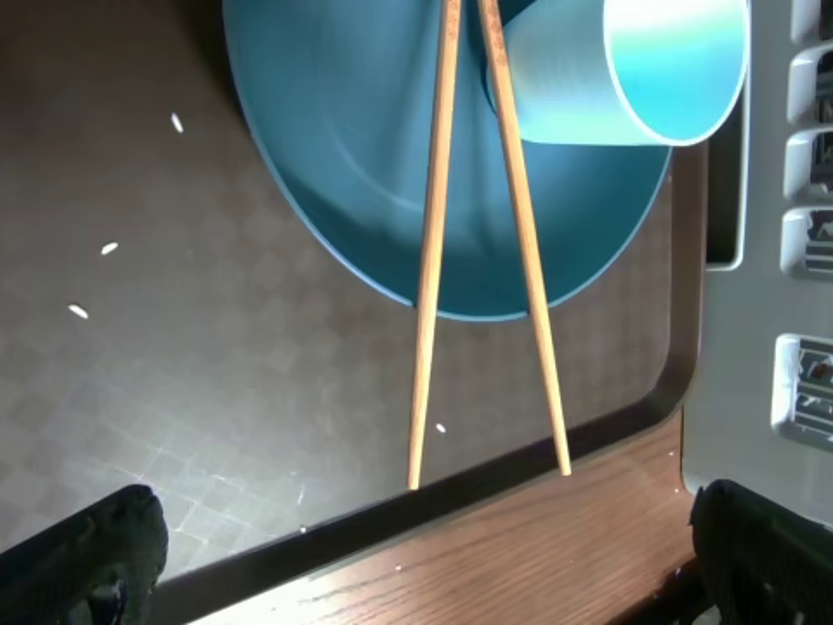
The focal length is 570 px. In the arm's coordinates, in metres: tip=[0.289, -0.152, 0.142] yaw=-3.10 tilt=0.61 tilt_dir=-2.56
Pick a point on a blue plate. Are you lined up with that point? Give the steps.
Blue plate: at (334, 58)
Spot straight below the gripper: (227, 347)
Offset right in the image ≈ 0.045 m
Offset up in the image ≈ 0.113 m
Image right, in the arm's axes = (cos(yaw), sin(yaw)) = (cos(-3.10), sin(-3.10)) = (-0.999, -0.042)
Image up, in the arm's axes = (-sin(yaw), cos(yaw)) = (0.042, -0.999)
Move = offset right × image right + offset up × image up = 0.045 × (-0.999, -0.042) + 0.113 × (0.042, -0.999) = (-0.040, -0.115) m
Goal = tip + move = (0.289, -0.152) + (-0.040, -0.115) = (0.249, -0.267) m
Length of the move = √((-0.040)² + (-0.115)²) = 0.122 m
Lined up (within 0.02 m)? 0.122 ≥ 0.02, so no
